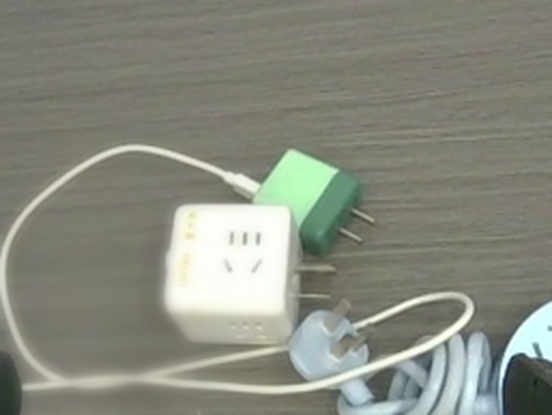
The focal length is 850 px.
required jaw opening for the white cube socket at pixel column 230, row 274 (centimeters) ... 6
